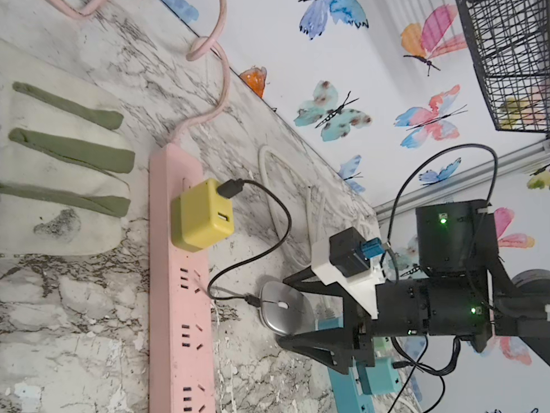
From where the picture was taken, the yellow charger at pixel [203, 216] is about 276 mm away.
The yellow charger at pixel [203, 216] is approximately 51 mm in width.
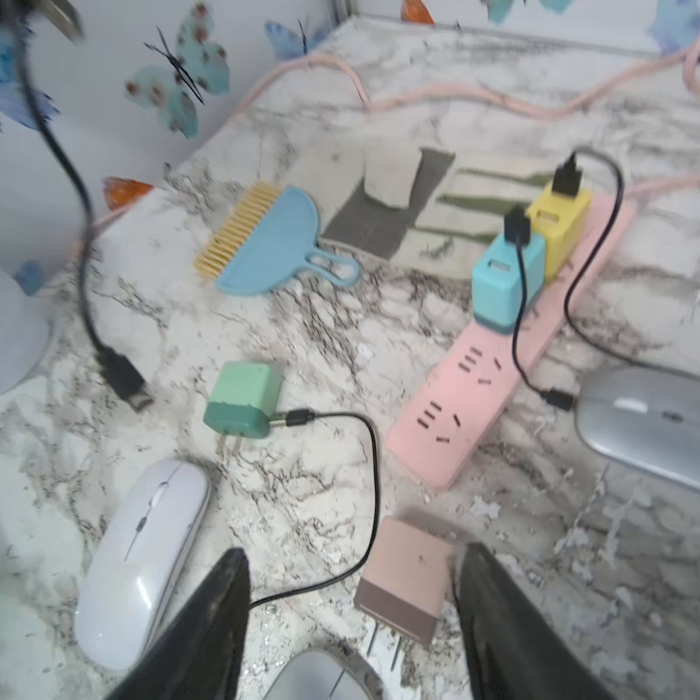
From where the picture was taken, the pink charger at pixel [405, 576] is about 199 mm away.
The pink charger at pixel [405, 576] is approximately 41 mm in width.
